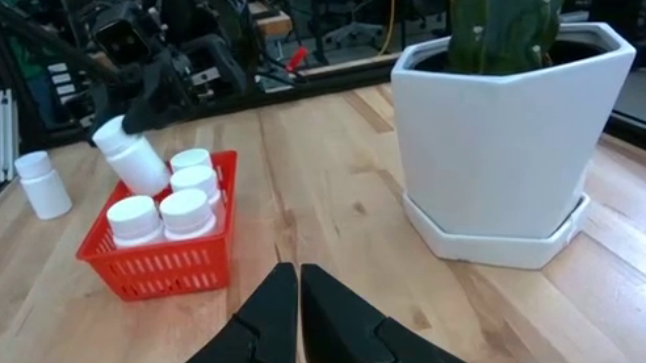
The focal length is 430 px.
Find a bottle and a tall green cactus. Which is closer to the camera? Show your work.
Bottle: pixel (41, 183), depth ≈ 47.4 cm
Tall green cactus: pixel (506, 9), depth ≈ 24.4 cm
Comparison: 24.4 < 47.4
Closer to the camera: tall green cactus
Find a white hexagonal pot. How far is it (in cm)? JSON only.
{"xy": [499, 132], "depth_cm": 24.5}
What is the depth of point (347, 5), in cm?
425.9
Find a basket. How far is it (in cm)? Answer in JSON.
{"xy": [167, 268], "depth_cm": 31.6}
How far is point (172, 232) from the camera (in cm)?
30.9
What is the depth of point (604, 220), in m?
0.325
